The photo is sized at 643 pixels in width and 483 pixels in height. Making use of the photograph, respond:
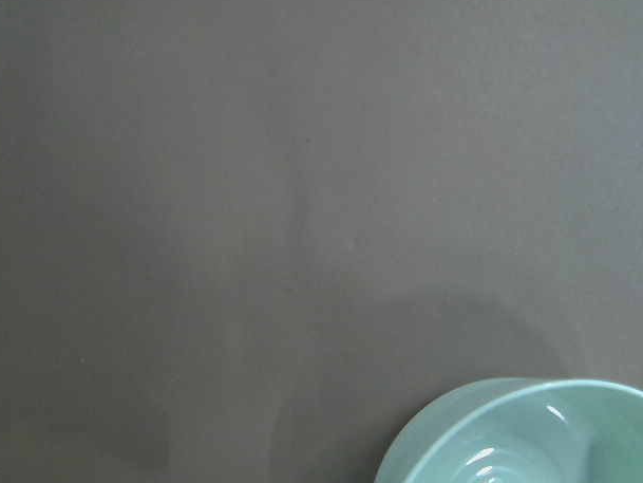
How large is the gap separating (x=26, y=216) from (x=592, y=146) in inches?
8.34

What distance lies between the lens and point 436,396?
18.4cm

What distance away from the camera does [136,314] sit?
0.17 m

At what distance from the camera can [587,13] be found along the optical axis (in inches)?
7.73

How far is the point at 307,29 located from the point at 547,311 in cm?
14.1

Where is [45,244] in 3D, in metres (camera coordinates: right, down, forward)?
(-0.093, 0.001, 0.166)

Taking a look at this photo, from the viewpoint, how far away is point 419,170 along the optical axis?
18.5 centimetres

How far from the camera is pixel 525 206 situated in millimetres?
191

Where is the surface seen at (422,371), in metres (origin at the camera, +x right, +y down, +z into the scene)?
(0.038, 0.049, 0.183)

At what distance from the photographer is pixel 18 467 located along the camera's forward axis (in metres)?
0.16

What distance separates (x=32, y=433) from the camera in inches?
6.47

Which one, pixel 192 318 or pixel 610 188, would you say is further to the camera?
pixel 610 188

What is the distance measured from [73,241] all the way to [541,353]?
6.95 inches

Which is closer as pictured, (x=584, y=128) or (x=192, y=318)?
(x=192, y=318)

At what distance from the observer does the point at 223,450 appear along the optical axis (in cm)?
17.3

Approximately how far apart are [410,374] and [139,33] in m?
0.16

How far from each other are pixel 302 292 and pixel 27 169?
0.10 metres

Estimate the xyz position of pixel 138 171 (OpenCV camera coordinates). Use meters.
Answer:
(-0.063, -0.024, 0.171)

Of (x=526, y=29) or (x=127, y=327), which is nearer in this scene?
(x=127, y=327)

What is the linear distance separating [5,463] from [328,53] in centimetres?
18.0

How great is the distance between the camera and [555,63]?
194 millimetres
